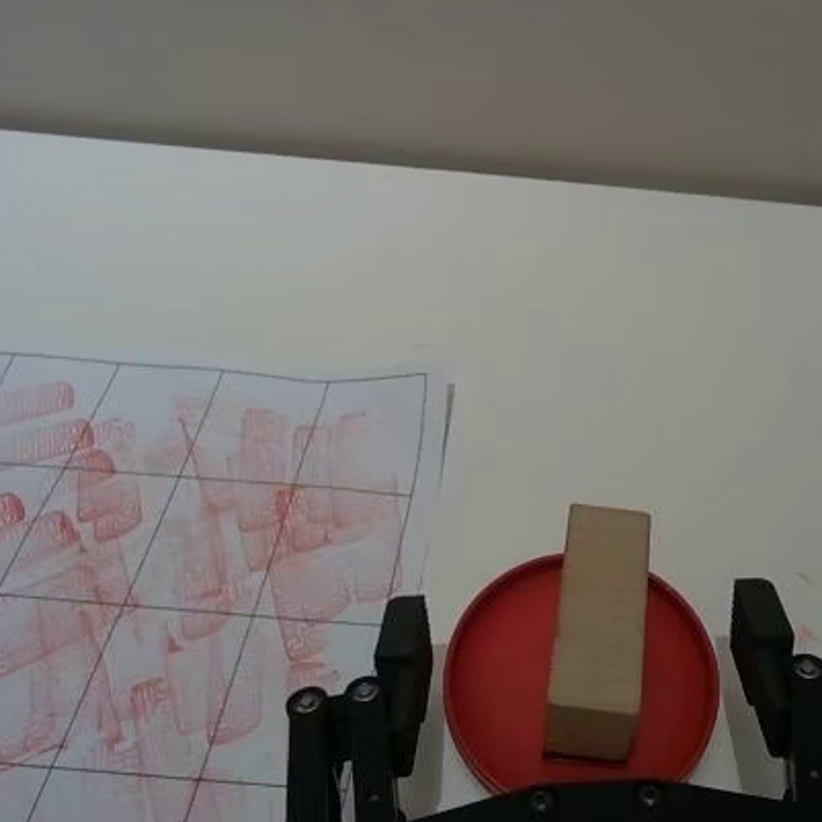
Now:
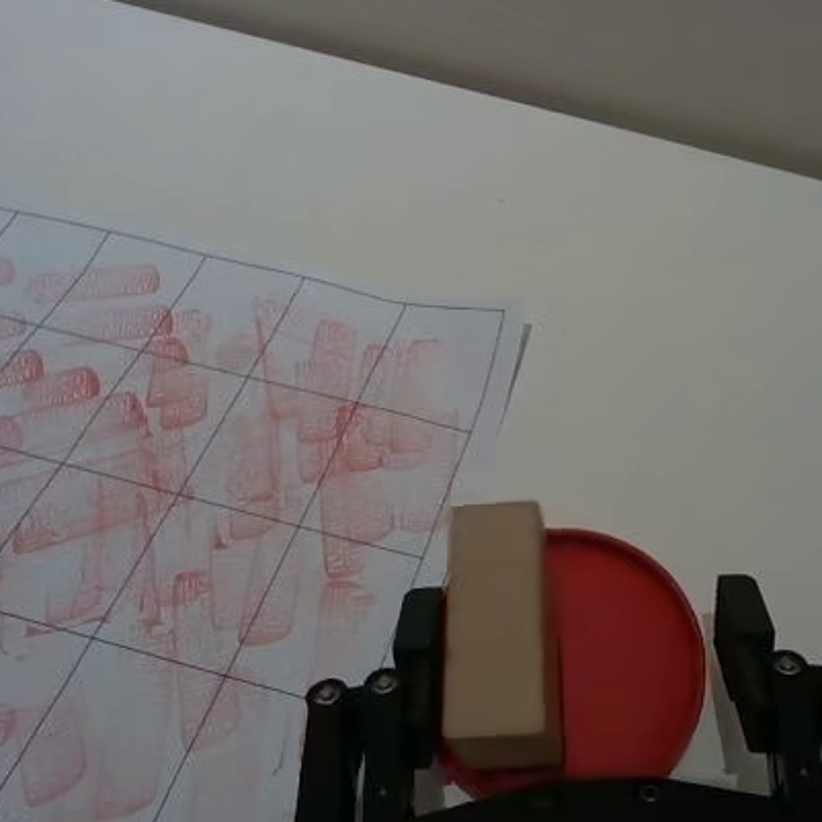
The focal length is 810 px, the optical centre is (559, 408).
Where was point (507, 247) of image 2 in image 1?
[418, 314]
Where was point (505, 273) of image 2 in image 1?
[420, 339]
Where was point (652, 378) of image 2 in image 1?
[577, 417]
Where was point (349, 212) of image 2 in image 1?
[259, 302]
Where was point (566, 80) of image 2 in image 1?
[451, 152]
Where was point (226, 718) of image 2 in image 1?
out of view
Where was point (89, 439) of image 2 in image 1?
[21, 565]
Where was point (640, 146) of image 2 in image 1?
[530, 204]
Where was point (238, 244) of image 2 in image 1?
[151, 349]
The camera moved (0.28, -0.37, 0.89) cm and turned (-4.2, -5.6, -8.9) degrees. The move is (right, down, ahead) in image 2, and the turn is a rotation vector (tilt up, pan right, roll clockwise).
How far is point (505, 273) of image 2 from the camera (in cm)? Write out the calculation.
In image 1: (420, 339)
Lens distortion: small
Without the rotation = (420, 339) rotated by (4.2, 5.6, 8.9) degrees = (516, 265)
Shift in x = 516 − 505 = 11 px
Pixels from centre = 516 − 559 = -43 px
Depth = (focal length × move right − pixels from centre × move ahead) ÷ shift = (810 × 0.28 − (-43) × 0.89) ÷ 11 = (226.8 − (-38.27)) ÷ 11 = 265.07 ÷ 11 = 24.1 cm
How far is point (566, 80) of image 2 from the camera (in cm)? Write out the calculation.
In image 1: (451, 152)
Lens distortion: small
Without the rotation = (451, 152) rotated by (4.2, 5.6, 8.9) degrees = (575, 79)
Shift in x = 575 − 566 = 9 px, too small to triangulate
Estimated depth ≈ 29.6 cm
